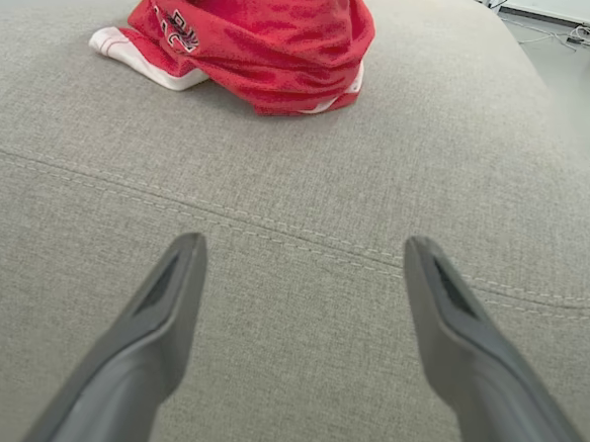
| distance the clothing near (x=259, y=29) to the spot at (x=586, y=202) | 199 mm |
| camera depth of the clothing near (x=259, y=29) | 253 mm |
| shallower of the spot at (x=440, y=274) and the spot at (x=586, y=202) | the spot at (x=440, y=274) |
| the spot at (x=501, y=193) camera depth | 258 mm |
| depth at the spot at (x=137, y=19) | 316 mm |
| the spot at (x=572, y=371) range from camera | 223 mm |
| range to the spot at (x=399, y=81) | 346 mm |
